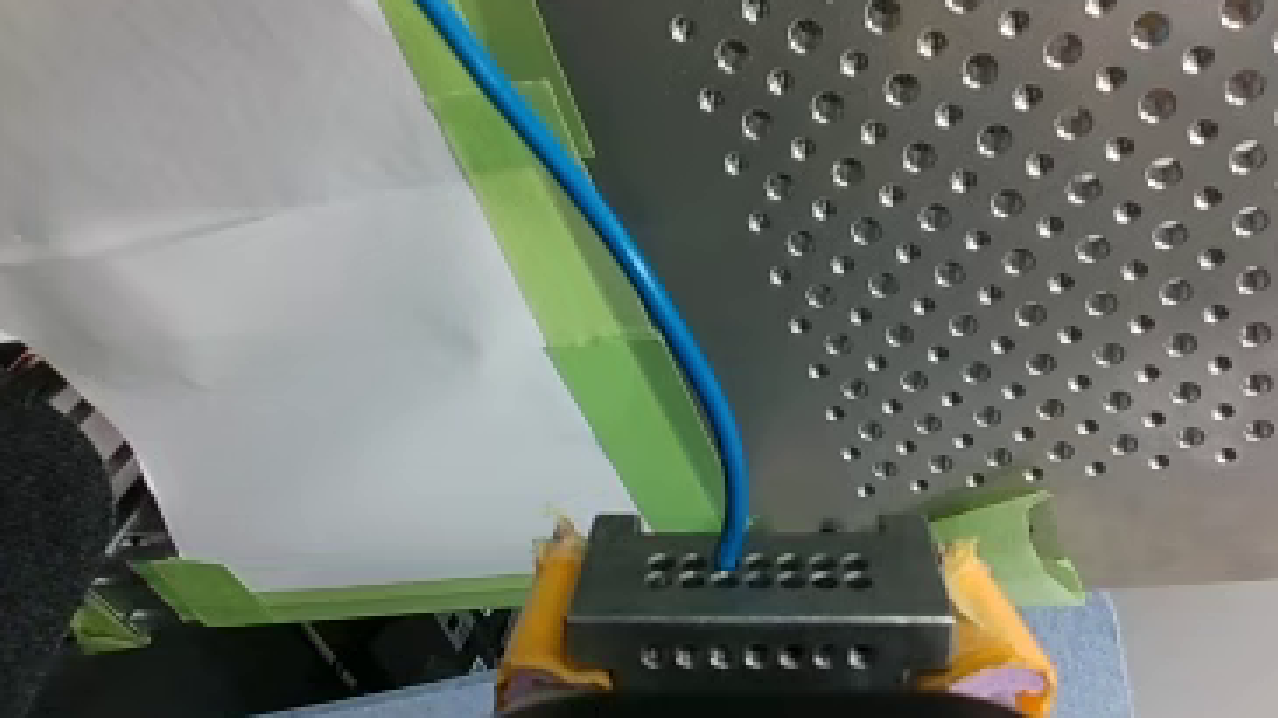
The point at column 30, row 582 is 55 millimetres above the table.
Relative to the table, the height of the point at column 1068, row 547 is 0 millimetres.
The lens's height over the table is 257 millimetres.
